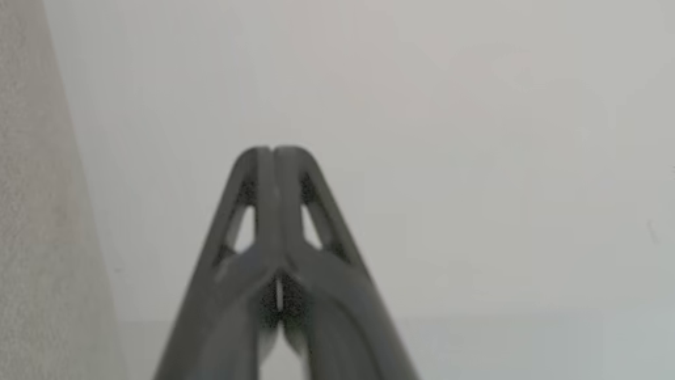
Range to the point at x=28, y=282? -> 13.9 inches.
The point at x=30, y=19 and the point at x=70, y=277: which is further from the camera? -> The point at x=70, y=277.
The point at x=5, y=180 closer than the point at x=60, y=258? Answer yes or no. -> Yes.
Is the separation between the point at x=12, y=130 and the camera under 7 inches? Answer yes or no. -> No.
